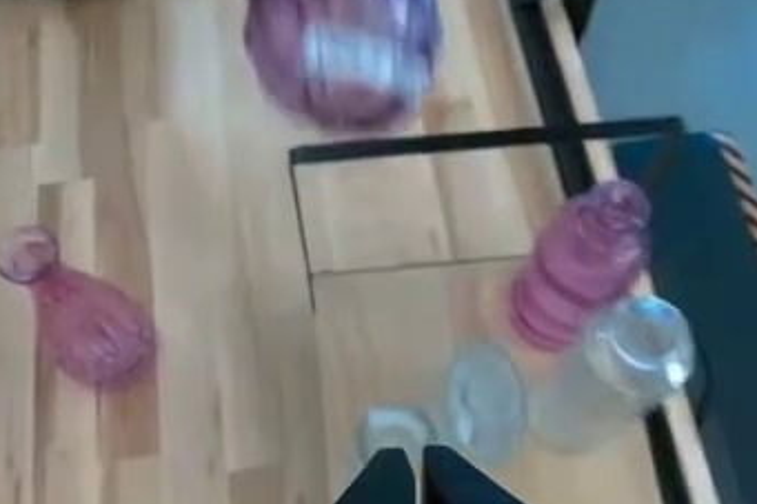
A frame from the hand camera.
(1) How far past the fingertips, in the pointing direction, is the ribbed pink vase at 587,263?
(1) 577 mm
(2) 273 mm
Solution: (2) 273 mm
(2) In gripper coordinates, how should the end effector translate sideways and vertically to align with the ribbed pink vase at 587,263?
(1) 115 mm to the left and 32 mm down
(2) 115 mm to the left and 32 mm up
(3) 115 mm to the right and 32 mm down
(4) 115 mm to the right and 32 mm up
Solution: (3) 115 mm to the right and 32 mm down
